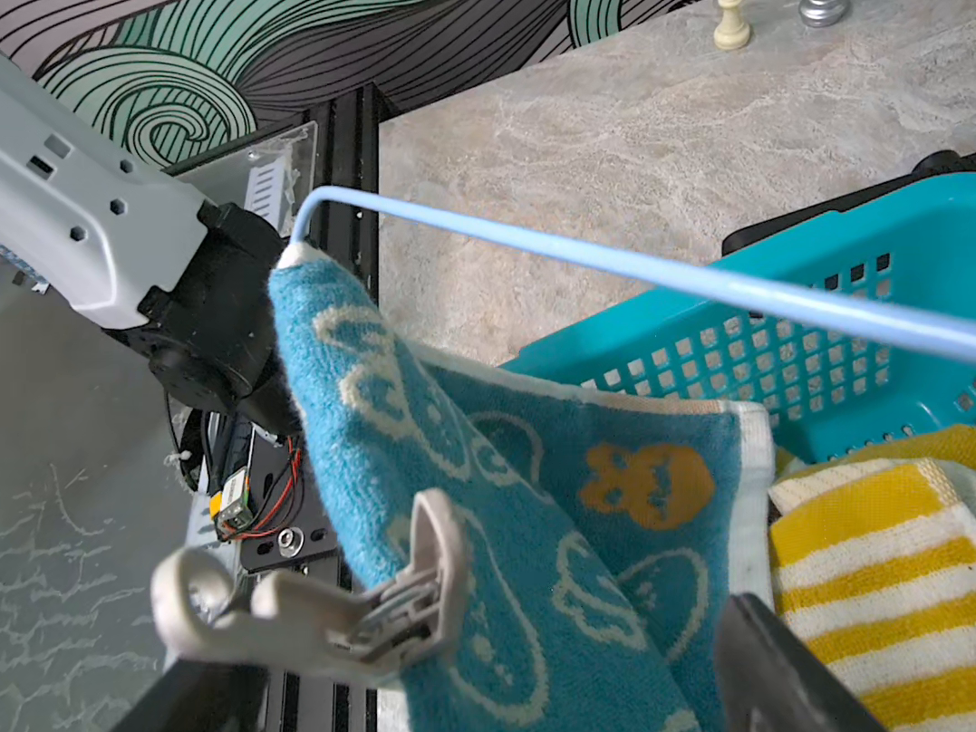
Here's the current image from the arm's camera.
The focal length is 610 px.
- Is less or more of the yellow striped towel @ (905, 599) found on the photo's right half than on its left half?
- more
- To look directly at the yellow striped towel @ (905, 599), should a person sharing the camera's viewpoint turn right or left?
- right
